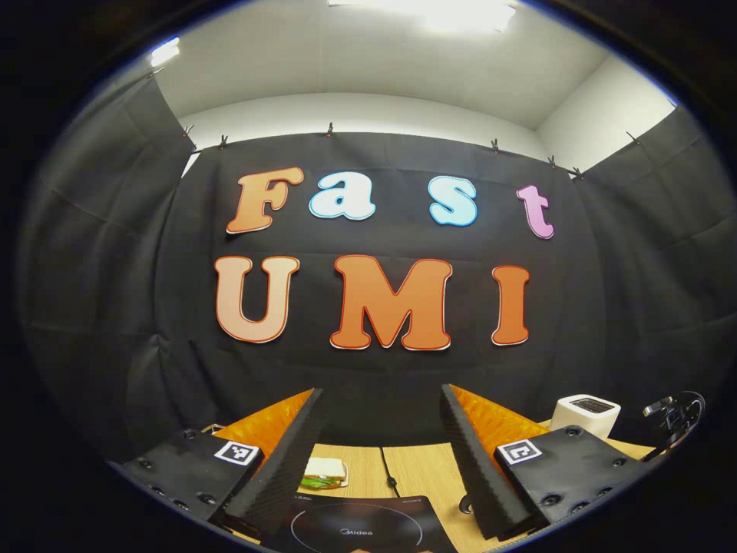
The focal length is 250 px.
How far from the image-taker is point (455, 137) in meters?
1.815

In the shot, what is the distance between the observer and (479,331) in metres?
0.620

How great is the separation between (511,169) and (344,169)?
0.703 m

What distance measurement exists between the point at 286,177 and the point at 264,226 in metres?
0.254

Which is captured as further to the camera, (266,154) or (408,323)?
(266,154)

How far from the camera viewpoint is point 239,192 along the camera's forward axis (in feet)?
2.577

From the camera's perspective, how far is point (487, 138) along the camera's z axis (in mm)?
1803

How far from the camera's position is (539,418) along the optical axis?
1.840ft

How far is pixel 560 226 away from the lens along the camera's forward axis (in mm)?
713

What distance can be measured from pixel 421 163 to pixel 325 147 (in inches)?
15.87

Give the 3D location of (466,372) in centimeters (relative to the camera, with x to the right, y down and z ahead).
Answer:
(27.4, 30.9, 59.6)

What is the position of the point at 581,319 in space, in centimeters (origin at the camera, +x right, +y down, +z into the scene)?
(76.3, 17.7, 60.7)

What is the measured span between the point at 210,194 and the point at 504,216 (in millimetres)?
1128

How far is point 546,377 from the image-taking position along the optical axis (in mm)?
580

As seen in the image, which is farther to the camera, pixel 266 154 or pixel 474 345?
pixel 266 154

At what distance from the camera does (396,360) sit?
1.979 ft

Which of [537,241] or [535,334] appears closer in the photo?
[535,334]

